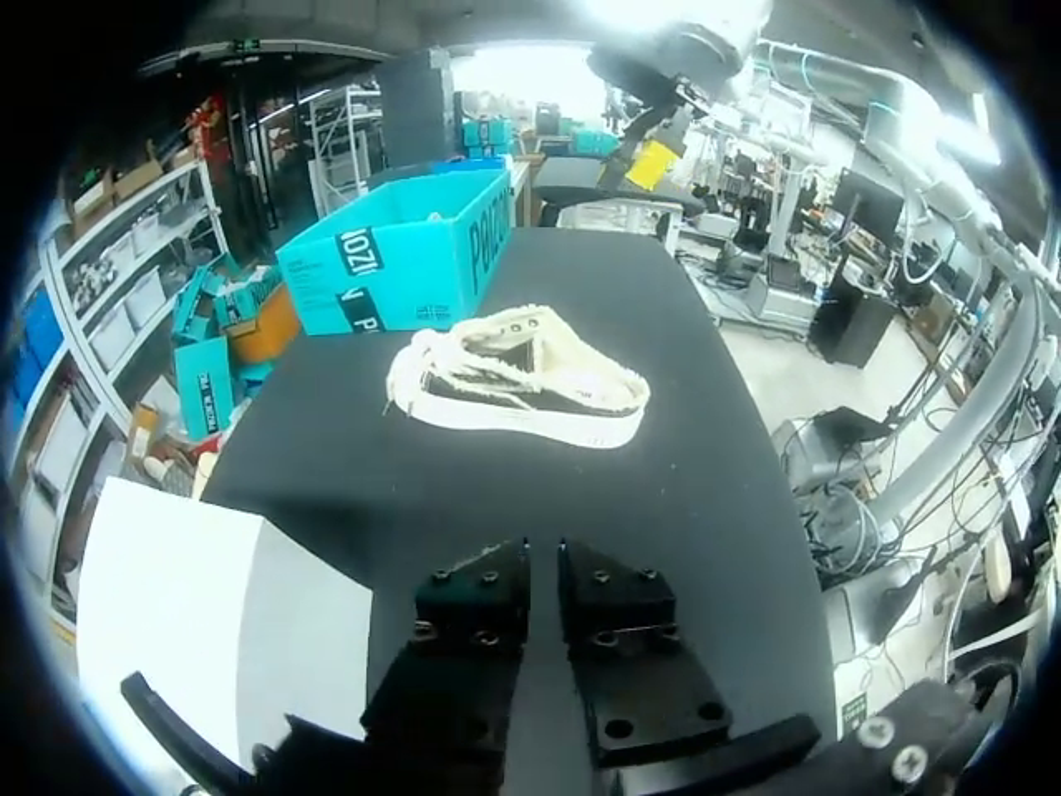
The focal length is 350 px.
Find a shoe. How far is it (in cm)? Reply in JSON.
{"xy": [466, 364], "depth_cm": 29.5}
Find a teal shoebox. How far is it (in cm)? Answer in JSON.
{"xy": [403, 257], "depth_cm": 37.7}
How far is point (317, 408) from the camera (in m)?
0.36
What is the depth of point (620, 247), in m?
0.68
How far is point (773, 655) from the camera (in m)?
0.19
